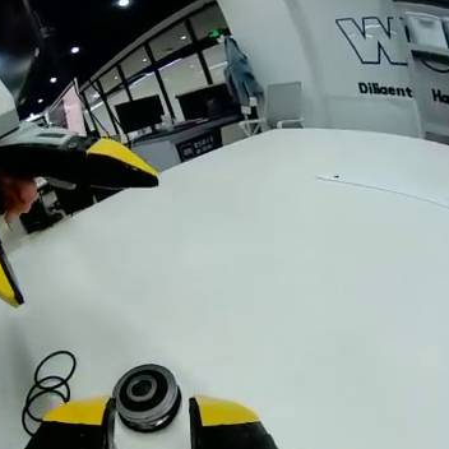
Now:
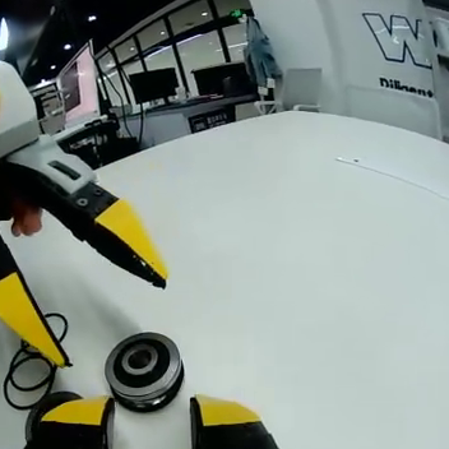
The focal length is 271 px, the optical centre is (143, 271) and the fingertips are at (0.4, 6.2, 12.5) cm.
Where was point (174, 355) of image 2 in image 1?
[171, 383]
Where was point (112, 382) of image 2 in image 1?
[118, 407]
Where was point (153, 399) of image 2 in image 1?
[155, 420]
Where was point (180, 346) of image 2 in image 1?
[176, 375]
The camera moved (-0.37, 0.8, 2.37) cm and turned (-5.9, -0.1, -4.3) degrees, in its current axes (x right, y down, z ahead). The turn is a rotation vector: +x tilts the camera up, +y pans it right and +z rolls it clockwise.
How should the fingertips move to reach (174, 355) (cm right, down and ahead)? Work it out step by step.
Same point in image 1: (171, 383)
Lens distortion: small
Without the rotation = (171, 383) rotated by (5.9, 0.1, 4.3) degrees = (163, 353)
Shift in x = 163 - 174 = -11 px
Pixels from centre = 163 - 143 = 20 px
Depth = (focal length * move right - pixels from centre * move ahead) / shift = (271 * (-0.37) - 20 * 2.37) / (-11) = (-100.27 - 47.4) / (-11) = -147.67 / (-11) = 13.4 cm
Right of the camera ~ 1.6 cm
Down from the camera ~ 4.3 cm
Offset = (right, down, depth) - fingertips = (1.6, 4.3, 13.4) - (0.4, 6.2, 12.5) = (1.2, -1.9, 0.9) cm
Is that point where the fingertips would close? no
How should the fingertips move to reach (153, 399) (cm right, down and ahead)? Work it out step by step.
Same point in image 1: (155, 420)
Lens distortion: too large to triangulate
Depth by eye ~ 12.5 cm
Right of the camera ~ 0.5 cm
Down from the camera ~ 6.4 cm
Offset = (right, down, depth) - fingertips = (0.5, 6.4, 12.5) - (0.4, 6.2, 12.5) = (0.1, 0.2, 0.0) cm
Is that point where the fingertips would close? yes
